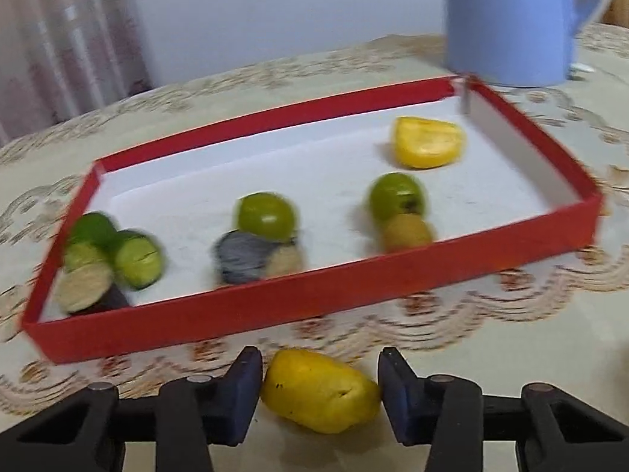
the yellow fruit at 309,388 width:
2.3 cm.
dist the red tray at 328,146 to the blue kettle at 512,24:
24.1 cm.
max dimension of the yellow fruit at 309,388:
3.7 cm.
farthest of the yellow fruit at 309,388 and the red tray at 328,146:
The red tray.
